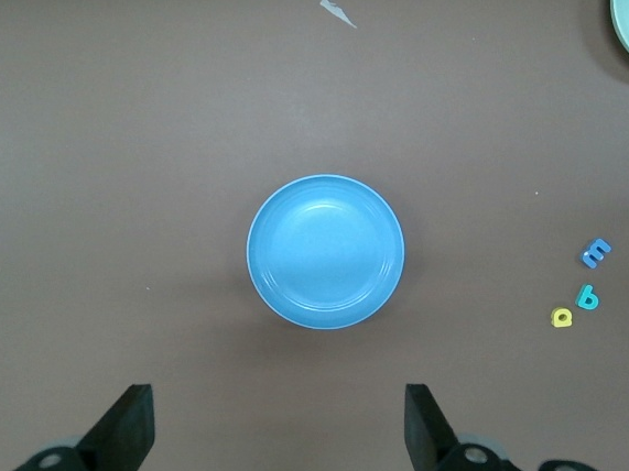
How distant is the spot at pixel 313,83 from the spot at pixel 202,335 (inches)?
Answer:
Best guess: 14.2 inches.
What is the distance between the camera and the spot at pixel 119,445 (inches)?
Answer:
Close to 4.8 inches.
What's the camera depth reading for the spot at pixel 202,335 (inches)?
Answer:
Maybe 22.6 inches.
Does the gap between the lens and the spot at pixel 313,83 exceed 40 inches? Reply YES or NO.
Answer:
NO
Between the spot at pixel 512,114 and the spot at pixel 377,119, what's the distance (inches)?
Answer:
Estimated: 6.8 inches.
